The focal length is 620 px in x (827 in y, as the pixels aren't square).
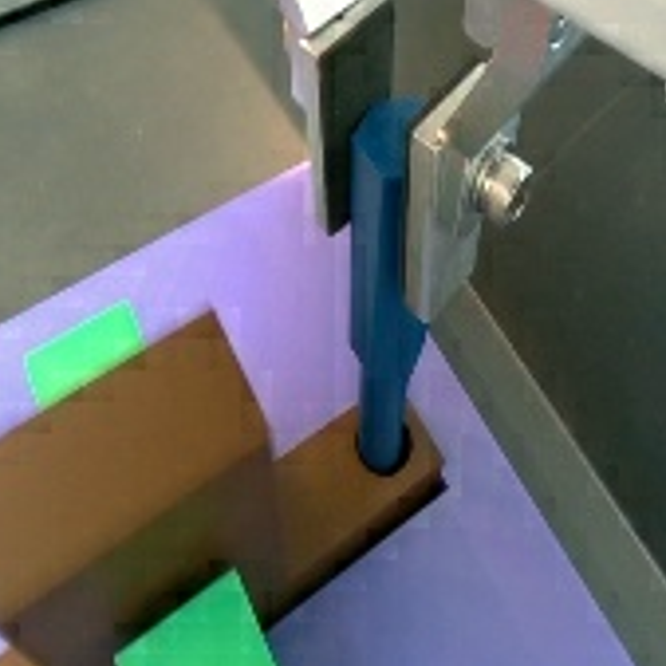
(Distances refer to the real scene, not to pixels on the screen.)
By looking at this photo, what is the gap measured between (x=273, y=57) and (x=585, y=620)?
0.313 metres

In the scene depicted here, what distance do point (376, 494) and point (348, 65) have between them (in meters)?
0.107

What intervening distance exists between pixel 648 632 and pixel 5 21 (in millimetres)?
448

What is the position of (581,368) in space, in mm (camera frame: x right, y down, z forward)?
(111, 12, 270)

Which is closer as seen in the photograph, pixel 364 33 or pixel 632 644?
pixel 364 33

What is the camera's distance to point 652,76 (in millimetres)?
226

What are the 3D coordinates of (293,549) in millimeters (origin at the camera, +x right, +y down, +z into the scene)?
(-12, 51, 191)

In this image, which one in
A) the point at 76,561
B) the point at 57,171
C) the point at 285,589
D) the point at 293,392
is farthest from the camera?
the point at 57,171

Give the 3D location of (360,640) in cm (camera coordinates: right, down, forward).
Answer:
(0.9, 7.2, 18.7)

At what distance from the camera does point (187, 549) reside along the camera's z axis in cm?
13.6

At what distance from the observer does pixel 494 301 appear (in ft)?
1.006

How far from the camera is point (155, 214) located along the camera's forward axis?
337mm

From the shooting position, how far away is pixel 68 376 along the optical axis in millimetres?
166

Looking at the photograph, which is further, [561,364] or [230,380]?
[561,364]

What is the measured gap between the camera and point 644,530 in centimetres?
25.5

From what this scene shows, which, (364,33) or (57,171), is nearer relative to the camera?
(364,33)

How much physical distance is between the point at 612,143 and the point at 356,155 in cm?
15.1

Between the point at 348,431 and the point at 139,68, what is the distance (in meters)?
0.266

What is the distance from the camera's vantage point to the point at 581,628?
18.8 cm

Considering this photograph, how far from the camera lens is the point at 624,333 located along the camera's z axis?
0.822ft

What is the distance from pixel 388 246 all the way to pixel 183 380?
51 millimetres

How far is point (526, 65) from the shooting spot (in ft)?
0.319

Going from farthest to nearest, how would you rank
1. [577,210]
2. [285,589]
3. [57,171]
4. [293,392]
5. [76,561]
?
[57,171] → [577,210] → [293,392] → [285,589] → [76,561]
